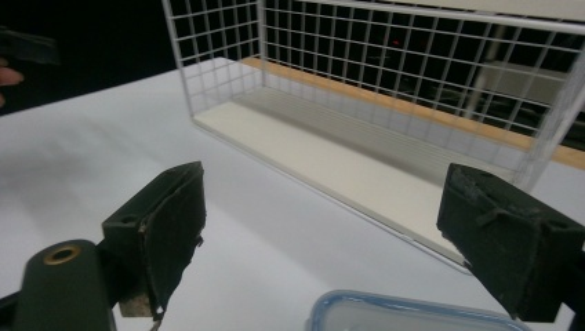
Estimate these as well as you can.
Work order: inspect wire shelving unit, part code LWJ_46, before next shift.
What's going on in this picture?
A gripper with two dark, worn jaws is held over a white table, facing a white wire-sided rack with the edge of a clear, blue-tinted container in front of it.
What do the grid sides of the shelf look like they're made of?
White-coated metal wire
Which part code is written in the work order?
The part code in the work order is LWJ_46.
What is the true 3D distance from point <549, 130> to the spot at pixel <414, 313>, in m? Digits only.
0.208
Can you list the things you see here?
There is a white wire rack, a white table, two dark gripper jaws, part of a clear container with a bluish rim, and someone's fingers near a dark object at the left edge.
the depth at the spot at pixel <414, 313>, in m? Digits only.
0.220
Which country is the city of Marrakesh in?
Marrakesh is in Morocco.
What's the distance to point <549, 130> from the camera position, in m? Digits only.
0.271
